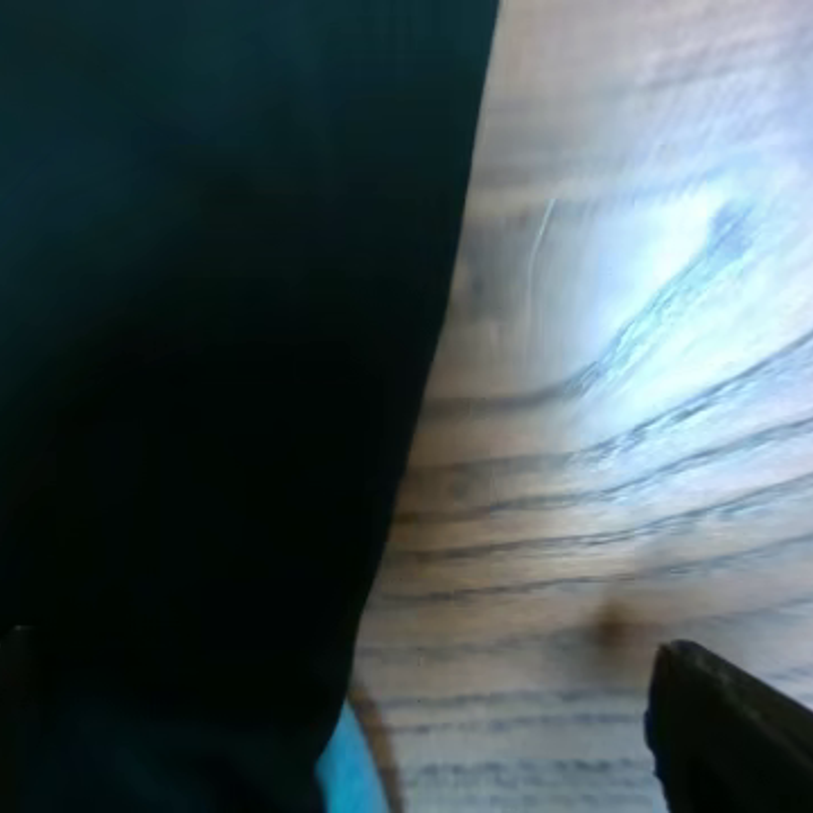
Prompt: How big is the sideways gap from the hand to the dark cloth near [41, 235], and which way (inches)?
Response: Maybe 1.9 in to the left.

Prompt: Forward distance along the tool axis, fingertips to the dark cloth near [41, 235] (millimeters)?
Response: Estimated 47 mm.

